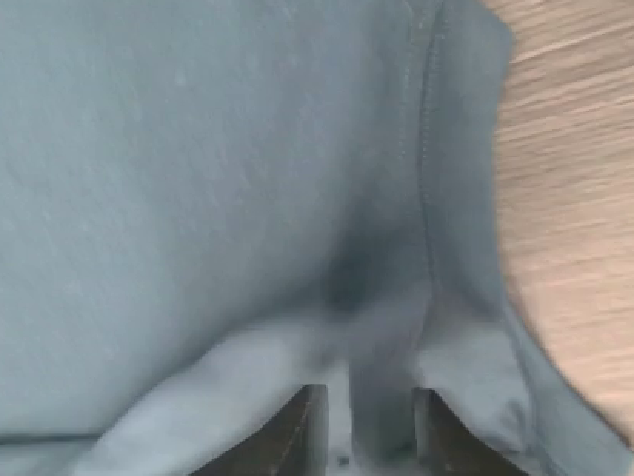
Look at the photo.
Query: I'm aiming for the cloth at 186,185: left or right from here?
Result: Left.
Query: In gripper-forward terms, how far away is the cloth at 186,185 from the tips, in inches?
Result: 4.4 in.
